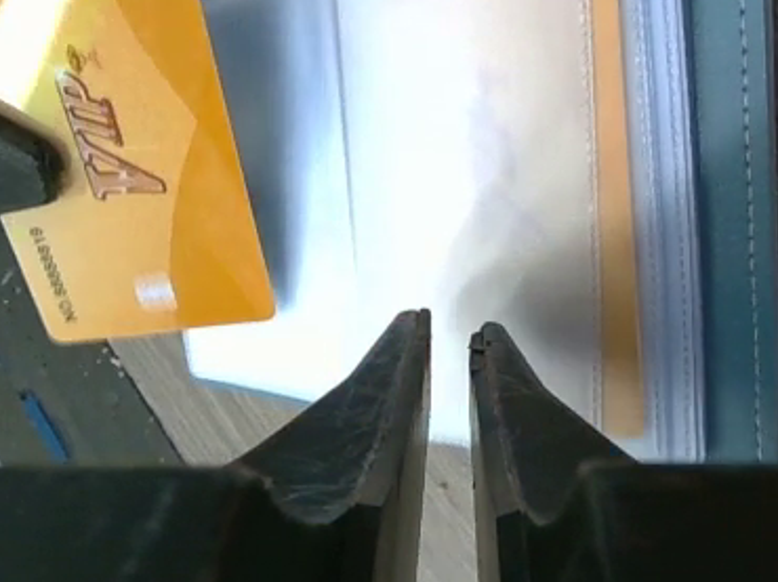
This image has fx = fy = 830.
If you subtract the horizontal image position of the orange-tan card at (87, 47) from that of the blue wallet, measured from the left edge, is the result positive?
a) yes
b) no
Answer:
a
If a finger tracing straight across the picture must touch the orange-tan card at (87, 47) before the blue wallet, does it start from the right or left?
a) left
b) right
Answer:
a
